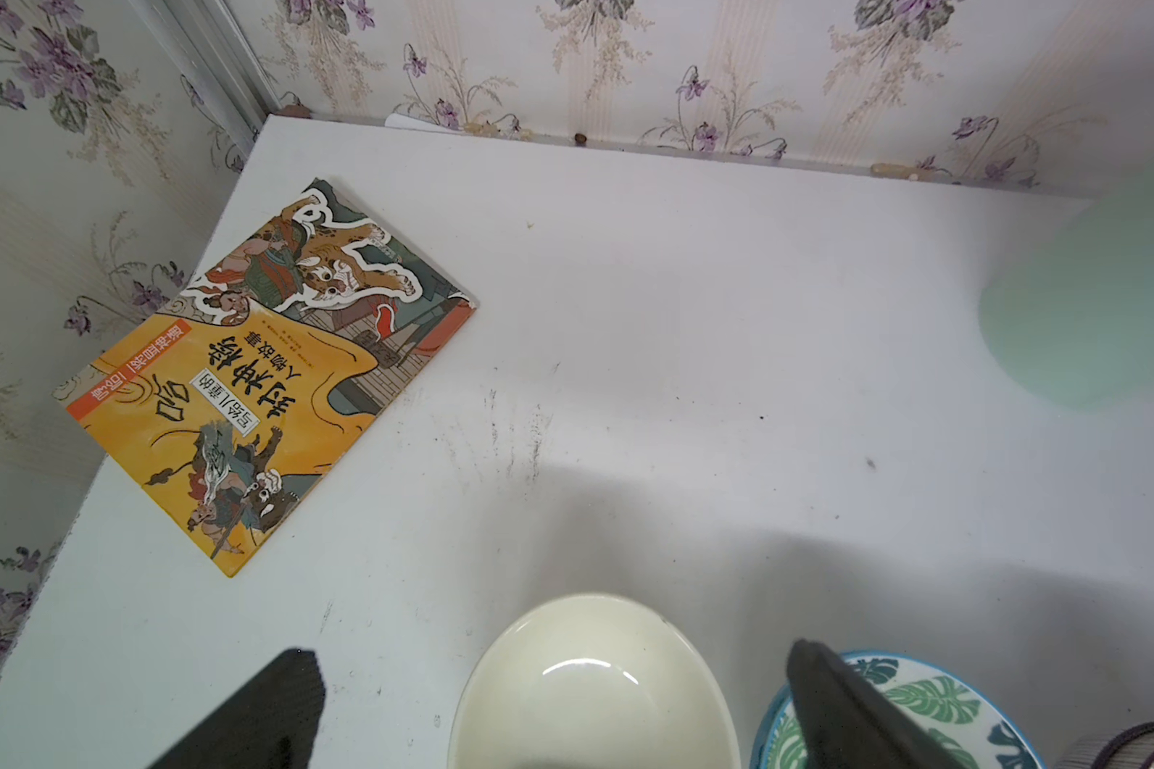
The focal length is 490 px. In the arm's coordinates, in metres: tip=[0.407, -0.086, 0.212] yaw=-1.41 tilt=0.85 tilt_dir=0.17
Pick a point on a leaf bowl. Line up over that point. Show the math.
Leaf bowl: pixel (934, 698)
Where the gripper would land: (559, 631)
Gap right in the picture ≈ 0.166 m
Gap up in the picture ≈ -0.027 m
Picture right, in the arm's axes = (cos(yaw), sin(yaw)) = (cos(-1.41), sin(-1.41)) = (0.160, -0.987)
Picture up, in the arm's axes = (-sin(yaw), cos(yaw)) = (0.987, 0.160)
Move = gap right × picture right + gap up × picture up = 0.166 × (0.160, -0.987) + (-0.027) × (0.987, 0.160) = (0.000, -0.168) m
Target = tip + move = (0.407, -0.086) + (0.000, -0.168) = (0.407, -0.254) m
Distance to move = √(0.000² + (-0.168)²) = 0.168 m
Lined up before moving (within 0.02 m)? 0.168 ≥ 0.02, so no
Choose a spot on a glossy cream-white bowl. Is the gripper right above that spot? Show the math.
Glossy cream-white bowl: pixel (595, 740)
Where the gripper would land: (559, 631)
Gap right in the picture ≈ 0.017 m
Gap up in the picture ≈ -0.046 m
Picture right, in the arm's axes = (cos(yaw), sin(yaw)) = (cos(-1.41), sin(-1.41)) = (0.160, -0.987)
Picture up, in the arm's axes = (-sin(yaw), cos(yaw)) = (0.987, 0.160)
Move = gap right × picture right + gap up × picture up = 0.017 × (0.160, -0.987) + (-0.046) × (0.987, 0.160) = (-0.043, -0.024) m
Target = tip + move = (0.407, -0.086) + (-0.043, -0.024) = (0.364, -0.110) m
Distance to move = √((-0.043)² + (-0.024)²) = 0.049 m
Lined up (within 0.02 m)? 0.049 ≥ 0.02, so no
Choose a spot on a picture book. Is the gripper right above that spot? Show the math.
Picture book: pixel (238, 393)
Where the gripper would land: (559, 631)
Gap right in the picture ≈ -0.220 m
Gap up in the picture ≈ 0.138 m
Picture right, in the arm's axes = (cos(yaw), sin(yaw)) = (cos(-1.41), sin(-1.41)) = (0.160, -0.987)
Picture up, in the arm's axes = (-sin(yaw), cos(yaw)) = (0.987, 0.160)
Move = gap right × picture right + gap up × picture up = -0.220 × (0.160, -0.987) + 0.138 × (0.987, 0.160) = (0.101, 0.239) m
Target = tip + move = (0.407, -0.086) + (0.101, 0.239) = (0.508, 0.153) m
Distance to move = √(0.101² + 0.239²) = 0.259 m
Lined up (within 0.02 m)? 0.259 ≥ 0.02, so no
